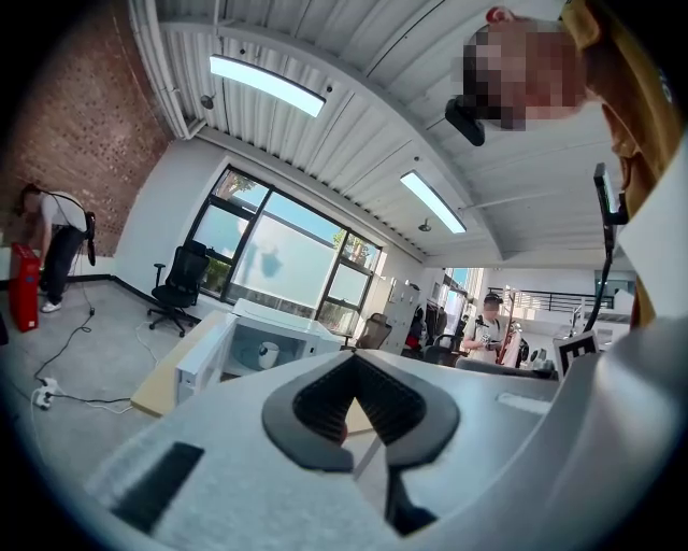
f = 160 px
Input: Now find how far pixel column 415, row 216 is from pixel column 329, row 208. Give it in metres.
Output: 1.54 metres
Input: Does the gap between the lens and pixel column 329, row 208 exceed 6.4 metres?
Output: No
Input: How far is pixel column 269, row 243 from where the picture was taken, in metres?
Output: 2.64 metres
Input: Distance of pixel column 257, row 152 from the lens, in metres?
Output: 2.07 metres
Input: As seen in the photo, which lies farther from the camera: pixel column 267, row 347 or pixel column 415, row 216?
Output: Pixel column 415, row 216
Input: From where this photo was taken, how far away is pixel column 355, row 216, in metres?
Output: 2.97 metres
Input: Quick sanity check: pixel column 343, row 258 more than 6.2 metres out from the camera?
Output: No
Input: How much distance lies between pixel column 355, row 216 and pixel column 267, row 347, point to point, in metres?
Output: 2.81 metres
